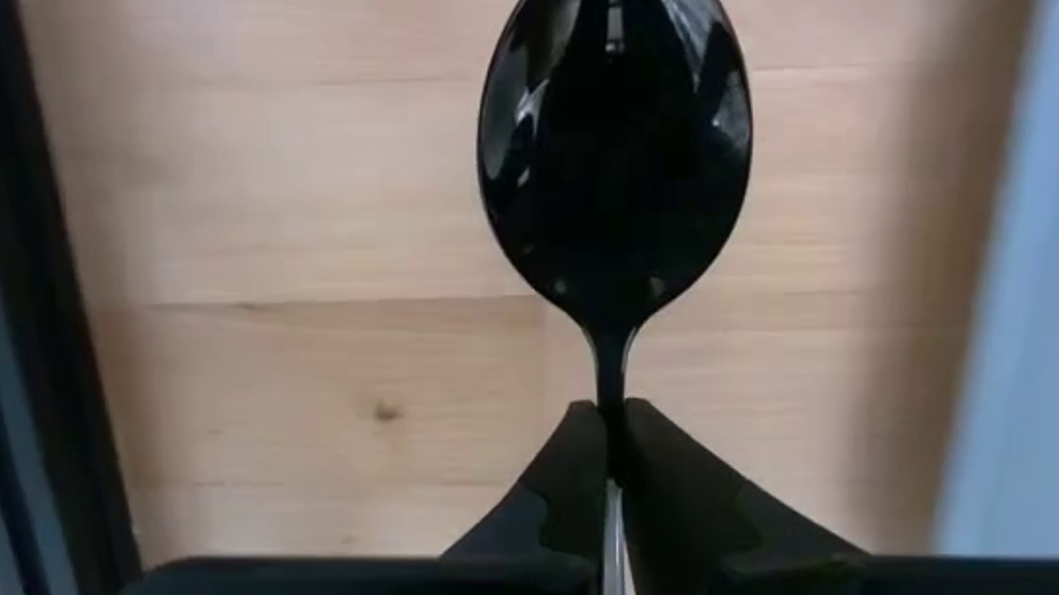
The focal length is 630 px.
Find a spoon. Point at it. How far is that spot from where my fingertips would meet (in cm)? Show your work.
Where the fingertips would meet: pixel (598, 429), depth ≈ 11.0 cm
Spoon: pixel (615, 116), depth ≈ 8.7 cm
Forward = object depth - fingertip depth = 8.7 - 11.0 = -2.3 cm
Right of the fingertips ≈ 0.0 cm
Down from the fingertips ≈ -4.7 cm
Distance = √(forward² + right² + down²) = √((-2.3)² + 0.0² + (-4.7)²) = 5.2 cm
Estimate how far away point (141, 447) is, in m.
0.17
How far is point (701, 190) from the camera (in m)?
0.09
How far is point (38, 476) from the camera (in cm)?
15.8
